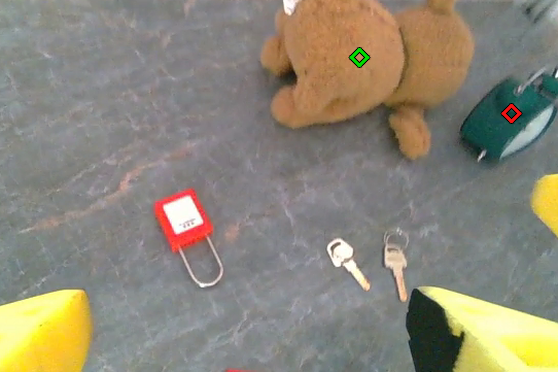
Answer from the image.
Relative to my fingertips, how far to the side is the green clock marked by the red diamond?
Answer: Roughly 11.0 in to the right.
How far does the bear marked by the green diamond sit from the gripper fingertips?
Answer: It's 12.9 in.
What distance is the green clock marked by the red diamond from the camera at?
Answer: The green clock marked by the red diamond sits about 16.6 in away.
